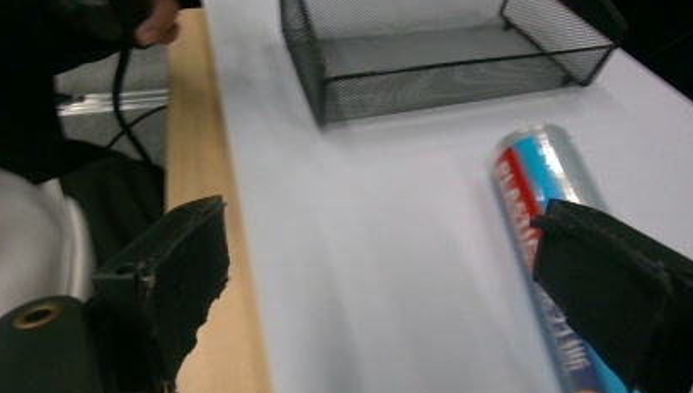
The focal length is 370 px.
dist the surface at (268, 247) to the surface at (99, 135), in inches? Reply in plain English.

Measured in 3D, the distance from the surface at (268, 247) to the surface at (99, 135) is 45.4 in.

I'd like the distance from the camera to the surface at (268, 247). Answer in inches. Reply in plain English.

The camera is separated from the surface at (268, 247) by 10.5 in.

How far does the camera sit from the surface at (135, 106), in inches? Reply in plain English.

The distance between the lens and the surface at (135, 106) is 49.3 in.

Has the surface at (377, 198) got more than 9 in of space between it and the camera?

Yes

